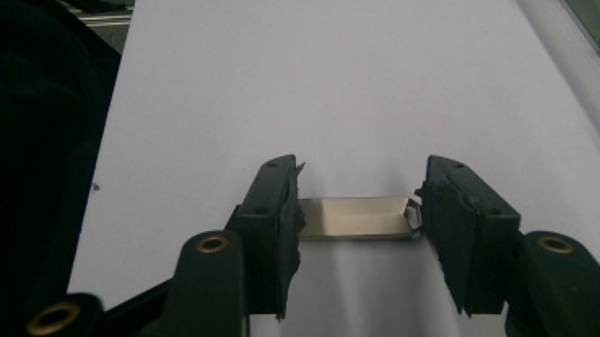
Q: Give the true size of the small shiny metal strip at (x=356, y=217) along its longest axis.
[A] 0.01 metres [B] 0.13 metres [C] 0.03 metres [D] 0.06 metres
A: C
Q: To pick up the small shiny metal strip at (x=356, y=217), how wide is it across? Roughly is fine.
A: 0.01 metres
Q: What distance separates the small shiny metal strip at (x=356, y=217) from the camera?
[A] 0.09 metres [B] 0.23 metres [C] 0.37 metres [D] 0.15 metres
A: A
